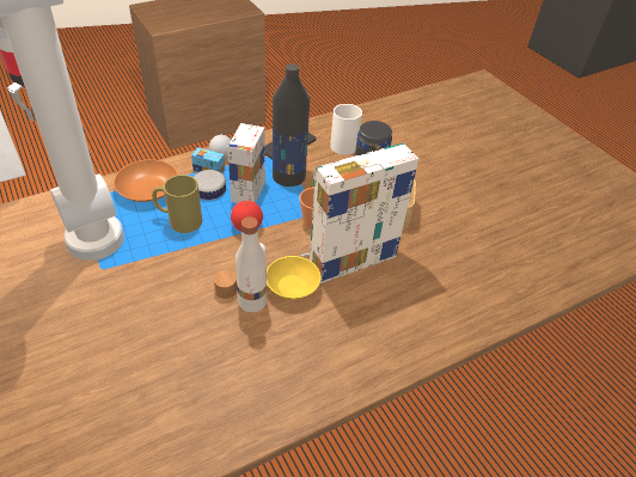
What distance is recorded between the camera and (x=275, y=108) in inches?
52.35

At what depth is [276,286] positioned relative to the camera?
4.032ft

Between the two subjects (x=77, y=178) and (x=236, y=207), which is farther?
(x=236, y=207)

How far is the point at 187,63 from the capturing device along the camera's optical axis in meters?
2.448

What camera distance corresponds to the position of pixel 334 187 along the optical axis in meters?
1.060

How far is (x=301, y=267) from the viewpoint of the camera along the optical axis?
4.123 ft

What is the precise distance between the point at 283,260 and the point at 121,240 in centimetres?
38.0

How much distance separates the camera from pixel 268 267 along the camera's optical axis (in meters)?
1.227

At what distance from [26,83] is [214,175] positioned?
0.550 metres

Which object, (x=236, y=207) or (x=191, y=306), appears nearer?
(x=191, y=306)

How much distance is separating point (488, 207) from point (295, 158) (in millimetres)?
501

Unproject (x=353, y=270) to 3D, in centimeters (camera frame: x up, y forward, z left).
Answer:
(-7.2, 127.6, -7.8)

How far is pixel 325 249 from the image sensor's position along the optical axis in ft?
3.855

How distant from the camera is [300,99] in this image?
4.301 feet

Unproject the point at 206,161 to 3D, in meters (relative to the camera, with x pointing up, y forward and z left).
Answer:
(0.196, 1.457, 0.288)

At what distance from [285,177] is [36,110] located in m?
0.626
